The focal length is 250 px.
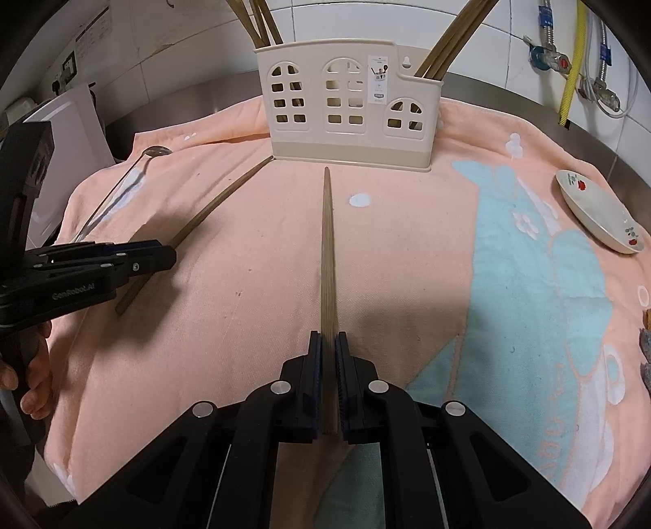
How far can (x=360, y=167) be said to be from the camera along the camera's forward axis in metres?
0.25

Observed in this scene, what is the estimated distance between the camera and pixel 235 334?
5.25 inches

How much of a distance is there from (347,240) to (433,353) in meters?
0.10

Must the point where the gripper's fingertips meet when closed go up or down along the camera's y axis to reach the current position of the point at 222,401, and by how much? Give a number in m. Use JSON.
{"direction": "down", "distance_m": 0.027}

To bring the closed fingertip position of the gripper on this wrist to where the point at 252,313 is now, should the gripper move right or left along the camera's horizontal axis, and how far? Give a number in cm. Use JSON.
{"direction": "left", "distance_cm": 4.3}

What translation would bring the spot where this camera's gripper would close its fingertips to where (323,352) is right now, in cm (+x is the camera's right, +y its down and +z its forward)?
(-0.2, 0.2, -0.6)

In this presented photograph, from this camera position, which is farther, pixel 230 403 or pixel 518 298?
pixel 518 298

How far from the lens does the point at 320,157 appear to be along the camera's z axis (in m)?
0.26

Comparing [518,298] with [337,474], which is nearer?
[337,474]

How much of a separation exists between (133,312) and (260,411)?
14.5 cm

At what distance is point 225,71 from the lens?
0.952 ft

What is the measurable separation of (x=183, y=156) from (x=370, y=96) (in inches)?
11.34

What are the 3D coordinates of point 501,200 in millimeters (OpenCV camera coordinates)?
(190, -82, 212)

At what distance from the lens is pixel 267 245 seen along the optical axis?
0.18 metres

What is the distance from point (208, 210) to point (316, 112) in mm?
148

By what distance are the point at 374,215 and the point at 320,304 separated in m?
0.09

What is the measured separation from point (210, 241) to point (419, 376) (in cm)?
17.5

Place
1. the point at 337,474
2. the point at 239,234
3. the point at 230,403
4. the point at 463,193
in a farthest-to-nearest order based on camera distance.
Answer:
the point at 463,193 → the point at 239,234 → the point at 230,403 → the point at 337,474

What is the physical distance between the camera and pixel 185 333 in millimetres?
134

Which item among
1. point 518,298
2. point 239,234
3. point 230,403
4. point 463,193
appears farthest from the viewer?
point 463,193

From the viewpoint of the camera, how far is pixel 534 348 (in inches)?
4.37

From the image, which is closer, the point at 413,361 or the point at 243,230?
the point at 413,361

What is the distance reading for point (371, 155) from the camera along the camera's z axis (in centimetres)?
24.4

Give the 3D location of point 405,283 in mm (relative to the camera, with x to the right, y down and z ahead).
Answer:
(50, 4, 151)

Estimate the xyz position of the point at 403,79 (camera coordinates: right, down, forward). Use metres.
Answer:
(0.073, -0.183, 0.171)

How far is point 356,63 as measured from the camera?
167mm

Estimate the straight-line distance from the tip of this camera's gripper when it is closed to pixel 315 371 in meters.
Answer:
0.04
